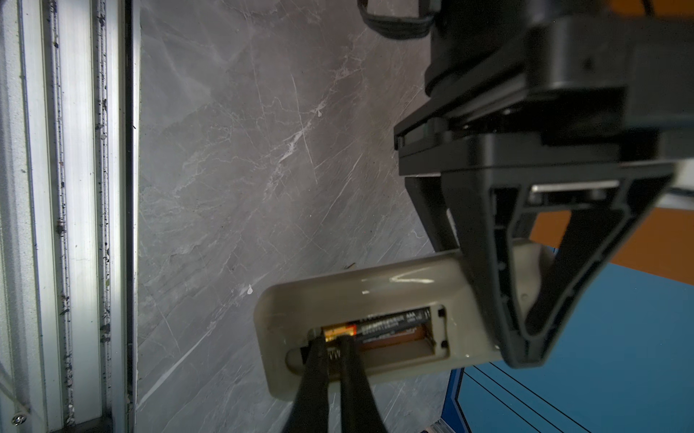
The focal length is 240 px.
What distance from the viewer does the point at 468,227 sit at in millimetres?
84

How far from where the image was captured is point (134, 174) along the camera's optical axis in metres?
0.25

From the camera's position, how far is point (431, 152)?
95 mm

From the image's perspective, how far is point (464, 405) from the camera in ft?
2.31

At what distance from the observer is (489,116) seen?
78 mm

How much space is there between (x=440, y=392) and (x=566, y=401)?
280 millimetres

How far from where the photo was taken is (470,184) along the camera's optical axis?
0.07 m

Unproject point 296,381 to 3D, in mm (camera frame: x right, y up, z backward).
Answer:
(-17, -67, -101)

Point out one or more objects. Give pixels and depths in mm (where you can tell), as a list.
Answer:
- counter (244, 169): 303 mm
- spring (334, 354)

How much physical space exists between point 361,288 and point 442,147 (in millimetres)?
60

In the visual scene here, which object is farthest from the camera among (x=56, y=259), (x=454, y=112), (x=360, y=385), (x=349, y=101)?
(x=349, y=101)

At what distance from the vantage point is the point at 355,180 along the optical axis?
39.3 cm

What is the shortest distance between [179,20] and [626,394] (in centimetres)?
88.6

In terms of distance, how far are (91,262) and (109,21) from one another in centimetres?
21.6

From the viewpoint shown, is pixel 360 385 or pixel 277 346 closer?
pixel 360 385

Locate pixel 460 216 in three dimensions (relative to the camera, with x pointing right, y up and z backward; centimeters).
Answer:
(4.3, -0.2, -8.6)

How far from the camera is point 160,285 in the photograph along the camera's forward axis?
0.28 meters

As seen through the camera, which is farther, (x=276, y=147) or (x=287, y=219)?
(x=287, y=219)
